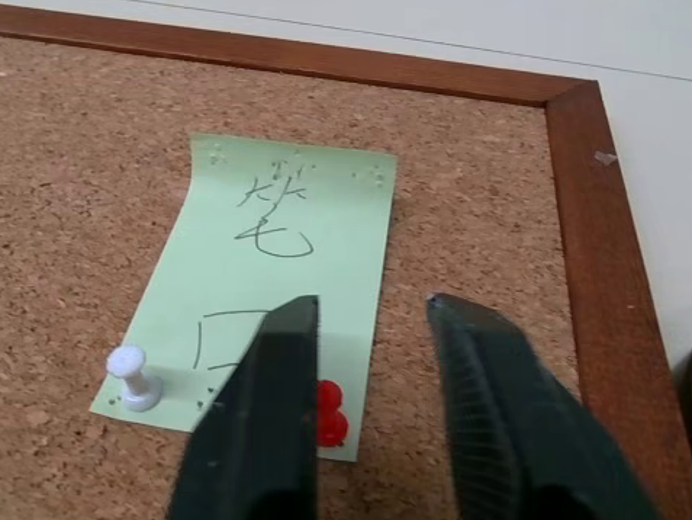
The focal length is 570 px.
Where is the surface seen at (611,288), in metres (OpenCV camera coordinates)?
(0.060, 0.006, 0.132)

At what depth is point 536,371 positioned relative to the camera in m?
0.073

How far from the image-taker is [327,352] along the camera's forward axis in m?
0.116

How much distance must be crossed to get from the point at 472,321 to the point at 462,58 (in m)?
0.168

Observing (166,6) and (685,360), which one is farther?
(166,6)

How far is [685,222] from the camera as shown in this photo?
171 mm

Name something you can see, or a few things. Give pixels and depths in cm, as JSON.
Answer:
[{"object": "white pushpin", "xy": [131, 376], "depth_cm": 9.8}, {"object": "green note", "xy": [280, 256], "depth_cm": 13.2}, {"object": "red pushpin", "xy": [331, 419], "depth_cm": 10.3}]

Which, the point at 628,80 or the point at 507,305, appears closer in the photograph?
the point at 507,305

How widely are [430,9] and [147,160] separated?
15.6cm

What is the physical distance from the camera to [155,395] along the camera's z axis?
0.347ft

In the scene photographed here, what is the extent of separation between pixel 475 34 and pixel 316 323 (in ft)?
0.629

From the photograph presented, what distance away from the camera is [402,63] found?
190 millimetres

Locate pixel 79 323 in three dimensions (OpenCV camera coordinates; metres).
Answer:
(-0.056, 0.013, 0.116)

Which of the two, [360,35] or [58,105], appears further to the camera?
[360,35]

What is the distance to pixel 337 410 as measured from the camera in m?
0.104

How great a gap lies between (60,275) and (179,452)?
52 millimetres

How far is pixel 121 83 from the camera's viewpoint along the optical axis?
0.576 feet

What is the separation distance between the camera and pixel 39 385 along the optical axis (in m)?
0.106
